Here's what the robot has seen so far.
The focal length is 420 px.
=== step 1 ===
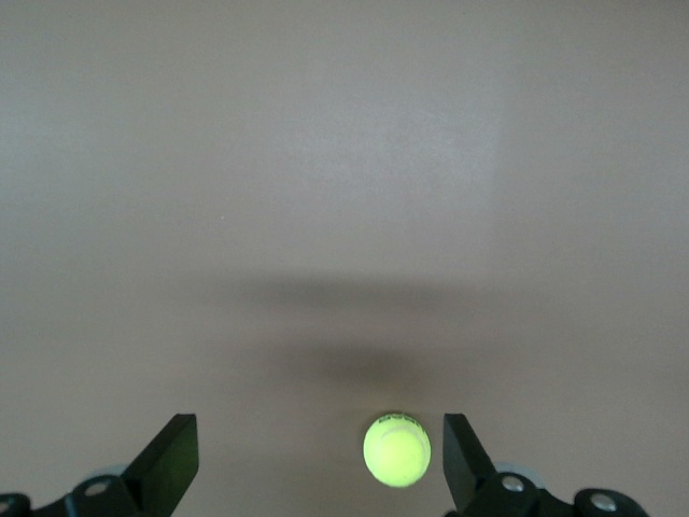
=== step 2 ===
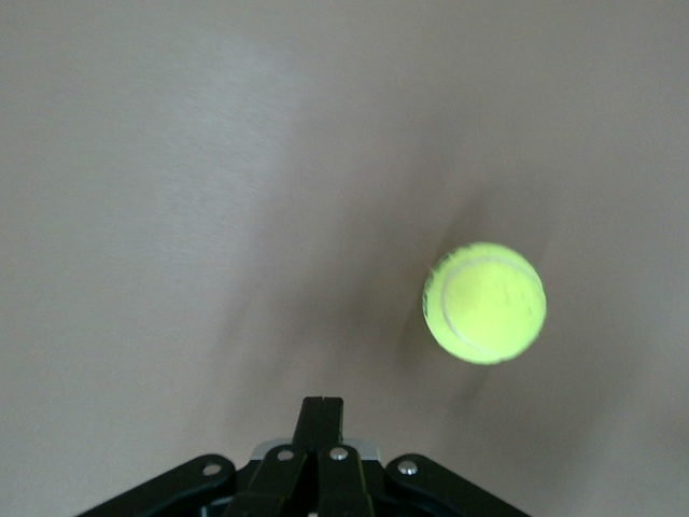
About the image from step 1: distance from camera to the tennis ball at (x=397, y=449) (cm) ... 39.0
